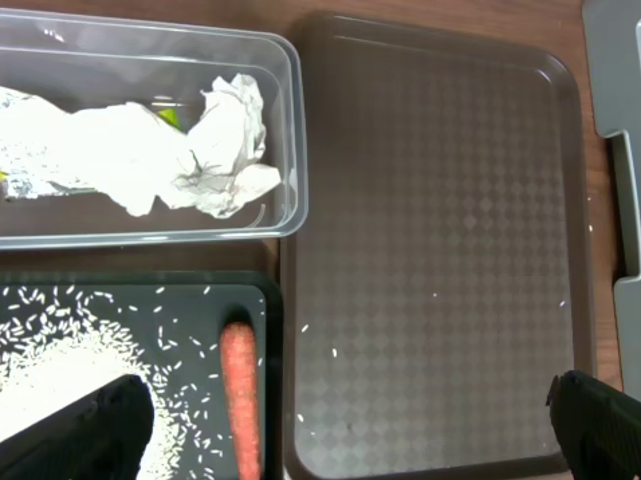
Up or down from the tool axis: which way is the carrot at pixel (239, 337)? down
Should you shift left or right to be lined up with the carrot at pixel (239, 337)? left
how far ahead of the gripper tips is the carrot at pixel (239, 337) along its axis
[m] 0.187
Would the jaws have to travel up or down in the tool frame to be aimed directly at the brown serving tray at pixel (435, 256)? down
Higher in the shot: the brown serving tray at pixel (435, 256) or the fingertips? the brown serving tray at pixel (435, 256)
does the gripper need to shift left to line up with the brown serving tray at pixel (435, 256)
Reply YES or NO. NO
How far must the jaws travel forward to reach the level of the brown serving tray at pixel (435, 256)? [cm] 28.3
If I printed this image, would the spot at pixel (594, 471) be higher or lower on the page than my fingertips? lower
